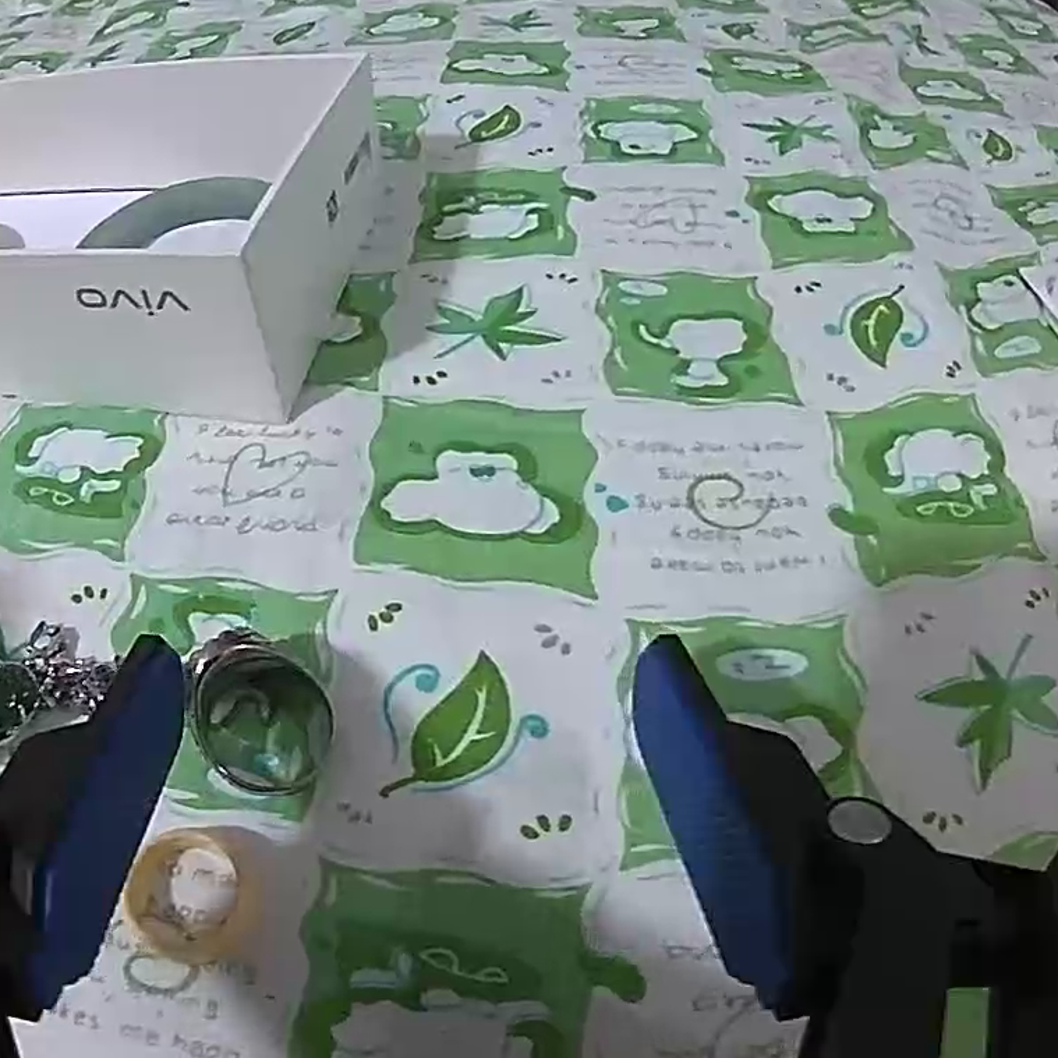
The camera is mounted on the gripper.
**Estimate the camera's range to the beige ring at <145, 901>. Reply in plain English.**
It's about 11.7 centimetres away.

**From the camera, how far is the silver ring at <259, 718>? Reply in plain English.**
Depth: 13.6 centimetres.

